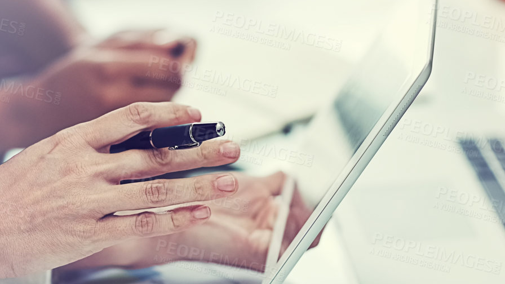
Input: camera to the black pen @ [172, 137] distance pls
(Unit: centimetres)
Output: Around 53.5 centimetres.
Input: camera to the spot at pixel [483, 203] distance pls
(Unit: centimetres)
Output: Around 66.3 centimetres.
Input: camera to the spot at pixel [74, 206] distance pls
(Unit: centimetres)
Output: Around 53.4 centimetres.
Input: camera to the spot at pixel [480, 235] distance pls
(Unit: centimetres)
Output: Around 63.1 centimetres.
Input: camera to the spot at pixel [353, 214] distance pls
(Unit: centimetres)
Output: Around 67.3 centimetres.
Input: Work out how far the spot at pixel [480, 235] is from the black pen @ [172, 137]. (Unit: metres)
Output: Around 0.233 metres.
